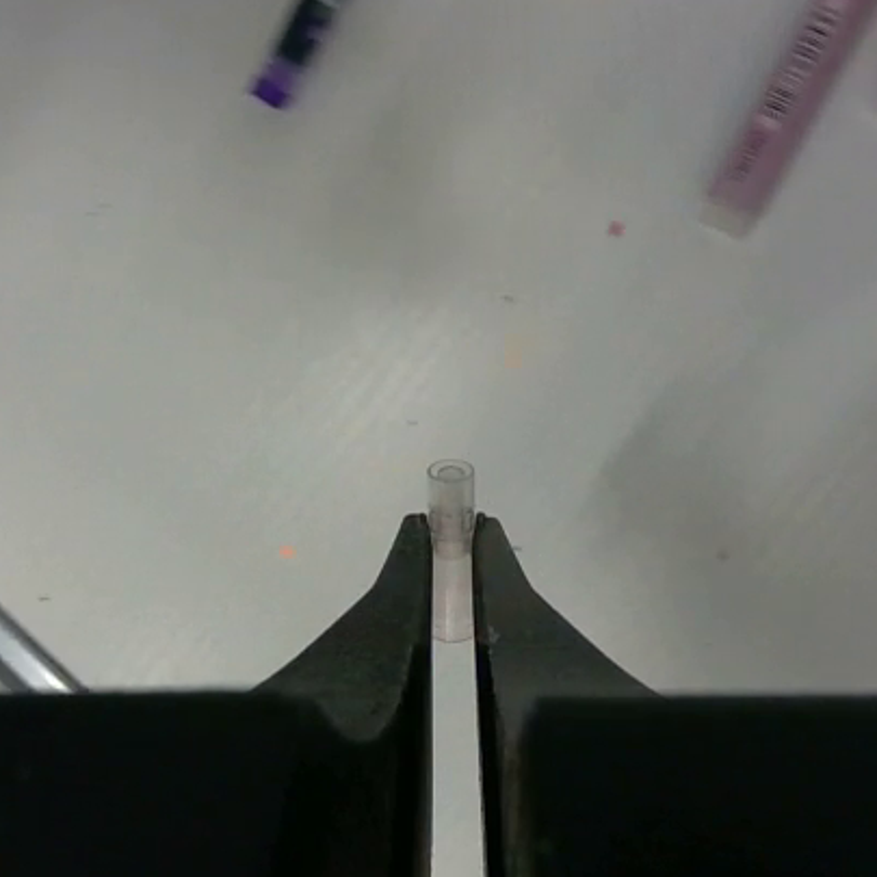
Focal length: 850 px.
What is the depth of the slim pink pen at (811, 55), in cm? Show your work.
Actual span: about 1.1 cm
Endpoints: (791, 45), (839, 71)
Apparent span = sqrt((839 - 791)^2 + (71 - 45)^2) = 55 px
Distance from the camera = focal length * actual span / apparent span = 850 * 1.1 / 55 = 17.0 cm
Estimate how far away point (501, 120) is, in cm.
20.5
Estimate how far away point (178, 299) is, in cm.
23.6
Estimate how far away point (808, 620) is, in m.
0.200
